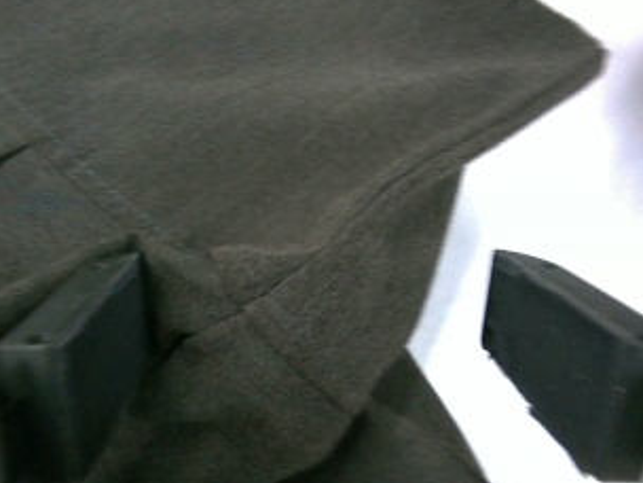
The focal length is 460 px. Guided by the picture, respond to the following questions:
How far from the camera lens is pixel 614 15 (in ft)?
0.77

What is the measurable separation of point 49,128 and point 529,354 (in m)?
0.15

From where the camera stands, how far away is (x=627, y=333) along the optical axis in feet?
0.23

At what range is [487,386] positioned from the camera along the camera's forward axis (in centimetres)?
16.8

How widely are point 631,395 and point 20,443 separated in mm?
89

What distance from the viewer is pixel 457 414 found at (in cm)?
16.3

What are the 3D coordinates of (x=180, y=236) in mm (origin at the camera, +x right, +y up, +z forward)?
(-39, 1, 122)

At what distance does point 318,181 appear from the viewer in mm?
134

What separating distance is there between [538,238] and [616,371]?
0.425ft

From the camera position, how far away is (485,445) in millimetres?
160

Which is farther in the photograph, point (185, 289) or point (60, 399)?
point (185, 289)

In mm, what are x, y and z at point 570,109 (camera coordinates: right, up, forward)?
(109, 58, 213)

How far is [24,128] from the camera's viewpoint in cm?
14.1

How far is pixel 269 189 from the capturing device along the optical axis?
0.446 feet

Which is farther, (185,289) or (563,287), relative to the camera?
(185,289)

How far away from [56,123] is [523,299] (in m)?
0.14

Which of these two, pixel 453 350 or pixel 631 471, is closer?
pixel 631 471
